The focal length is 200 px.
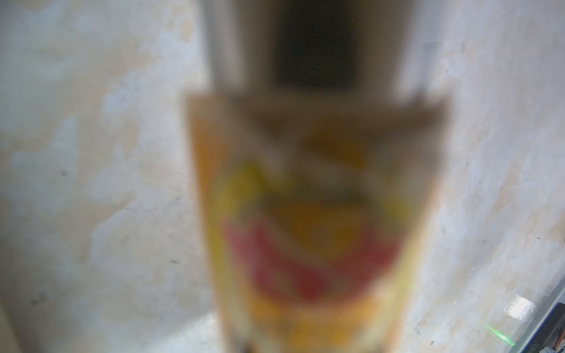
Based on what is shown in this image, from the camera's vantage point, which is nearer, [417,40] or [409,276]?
[417,40]

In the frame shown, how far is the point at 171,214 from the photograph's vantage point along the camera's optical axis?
0.243ft

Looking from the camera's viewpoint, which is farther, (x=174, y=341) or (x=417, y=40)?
(x=417, y=40)

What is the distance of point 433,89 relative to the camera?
0.383 ft

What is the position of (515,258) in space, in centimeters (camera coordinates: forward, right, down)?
(21.3, 24.5, 7.2)

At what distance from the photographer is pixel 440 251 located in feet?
0.498

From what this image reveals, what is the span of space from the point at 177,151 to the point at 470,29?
17.2cm

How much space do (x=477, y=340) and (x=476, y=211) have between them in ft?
0.543

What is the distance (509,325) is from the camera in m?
0.254

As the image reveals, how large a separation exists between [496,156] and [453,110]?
0.071 meters

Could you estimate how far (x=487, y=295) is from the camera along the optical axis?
8.00 inches

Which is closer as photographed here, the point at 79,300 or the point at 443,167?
the point at 79,300

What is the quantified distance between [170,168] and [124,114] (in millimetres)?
20

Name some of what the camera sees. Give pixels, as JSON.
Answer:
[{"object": "labelled sickle", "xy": [305, 232]}]

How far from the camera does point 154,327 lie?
0.260ft

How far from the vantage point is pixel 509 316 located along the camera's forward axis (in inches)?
9.70

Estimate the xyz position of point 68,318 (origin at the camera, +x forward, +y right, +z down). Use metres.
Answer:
(0.068, -0.076, 0.042)

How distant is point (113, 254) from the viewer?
69 mm
